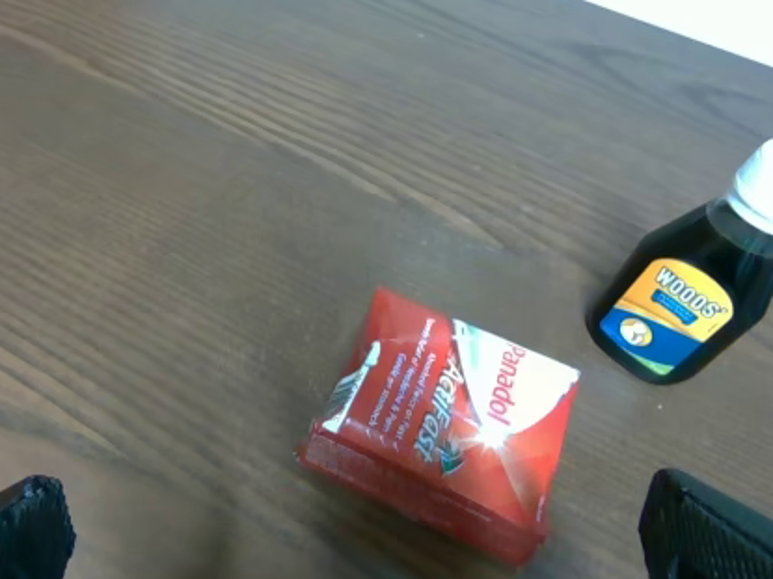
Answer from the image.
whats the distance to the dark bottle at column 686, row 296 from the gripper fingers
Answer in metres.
0.196 metres
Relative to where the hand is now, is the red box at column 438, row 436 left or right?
right
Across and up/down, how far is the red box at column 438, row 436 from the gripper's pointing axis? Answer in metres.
right by 0.033 metres / down by 0.060 metres
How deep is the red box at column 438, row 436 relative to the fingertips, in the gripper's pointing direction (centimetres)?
8.9 centimetres
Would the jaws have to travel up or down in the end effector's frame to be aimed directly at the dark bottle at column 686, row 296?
down
